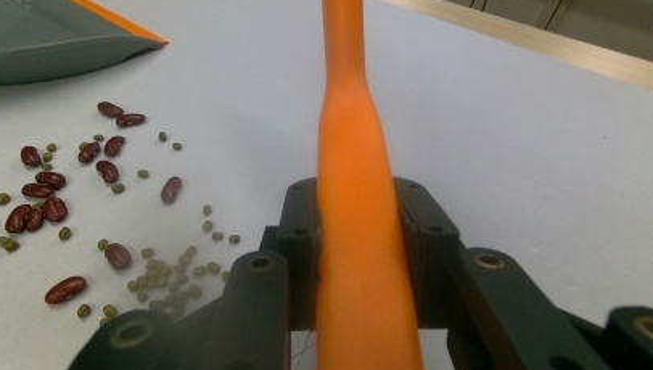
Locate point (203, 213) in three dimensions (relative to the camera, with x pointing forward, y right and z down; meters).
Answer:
(0.170, -0.060, 0.014)

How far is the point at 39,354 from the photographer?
0.410ft

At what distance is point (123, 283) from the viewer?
0.144 metres

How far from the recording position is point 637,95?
0.258 metres

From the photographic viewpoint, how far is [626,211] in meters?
0.185

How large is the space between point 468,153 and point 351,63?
0.435ft

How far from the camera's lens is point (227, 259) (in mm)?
154

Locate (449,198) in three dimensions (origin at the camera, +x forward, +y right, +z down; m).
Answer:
(0.184, 0.065, 0.007)

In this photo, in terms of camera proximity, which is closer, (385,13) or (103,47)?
(103,47)

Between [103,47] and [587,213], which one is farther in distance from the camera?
[103,47]

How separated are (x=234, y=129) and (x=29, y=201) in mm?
109

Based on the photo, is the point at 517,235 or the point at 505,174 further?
the point at 505,174

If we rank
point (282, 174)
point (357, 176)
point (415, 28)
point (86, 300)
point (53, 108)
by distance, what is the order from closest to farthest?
point (357, 176), point (86, 300), point (282, 174), point (53, 108), point (415, 28)

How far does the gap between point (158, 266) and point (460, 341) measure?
128mm

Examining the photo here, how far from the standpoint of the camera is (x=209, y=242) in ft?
0.524

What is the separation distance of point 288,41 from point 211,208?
17.3 cm

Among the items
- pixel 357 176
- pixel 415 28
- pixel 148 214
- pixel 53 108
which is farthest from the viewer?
pixel 415 28

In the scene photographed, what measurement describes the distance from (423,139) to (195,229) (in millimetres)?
140

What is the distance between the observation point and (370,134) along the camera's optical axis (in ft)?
0.309

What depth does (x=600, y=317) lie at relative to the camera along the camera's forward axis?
5.73 inches

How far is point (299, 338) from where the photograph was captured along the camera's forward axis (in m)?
0.127

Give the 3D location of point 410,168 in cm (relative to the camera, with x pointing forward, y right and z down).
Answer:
(19.7, 4.7, -1.0)

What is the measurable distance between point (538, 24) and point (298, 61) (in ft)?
4.182
